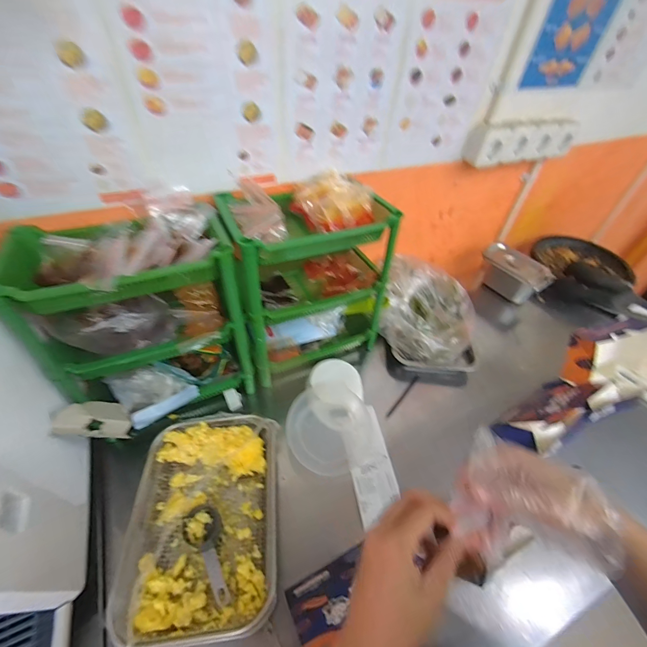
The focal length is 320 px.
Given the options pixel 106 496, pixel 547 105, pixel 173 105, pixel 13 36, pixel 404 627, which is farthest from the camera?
pixel 547 105

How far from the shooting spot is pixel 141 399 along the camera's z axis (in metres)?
0.541

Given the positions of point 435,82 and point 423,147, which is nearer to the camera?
point 435,82

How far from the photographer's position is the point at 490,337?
87.2cm

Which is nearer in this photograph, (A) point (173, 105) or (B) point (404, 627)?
(B) point (404, 627)

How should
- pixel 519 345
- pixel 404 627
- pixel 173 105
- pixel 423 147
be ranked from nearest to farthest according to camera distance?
pixel 404 627 → pixel 173 105 → pixel 423 147 → pixel 519 345

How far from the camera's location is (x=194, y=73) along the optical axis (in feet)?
1.510

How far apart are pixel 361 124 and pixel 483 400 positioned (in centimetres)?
64.9

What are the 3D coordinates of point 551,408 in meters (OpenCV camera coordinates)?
(0.423, 0.159, 0.595)

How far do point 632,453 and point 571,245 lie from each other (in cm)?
66.7

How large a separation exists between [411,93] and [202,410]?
0.761 m

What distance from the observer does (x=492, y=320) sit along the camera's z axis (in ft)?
3.313

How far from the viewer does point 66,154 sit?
0.459 m

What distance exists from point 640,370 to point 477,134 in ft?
2.233

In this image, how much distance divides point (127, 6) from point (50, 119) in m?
0.175

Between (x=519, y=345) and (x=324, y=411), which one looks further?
(x=519, y=345)

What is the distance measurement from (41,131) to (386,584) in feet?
2.145

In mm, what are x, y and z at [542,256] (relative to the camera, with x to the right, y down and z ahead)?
(716, -218, 1049)

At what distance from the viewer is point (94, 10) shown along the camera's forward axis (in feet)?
1.247

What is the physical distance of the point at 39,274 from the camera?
0.464 m

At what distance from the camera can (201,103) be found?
48.8 cm

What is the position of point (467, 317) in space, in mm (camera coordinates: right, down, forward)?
(370, -15, 827)

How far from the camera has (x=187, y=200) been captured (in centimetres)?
54.6
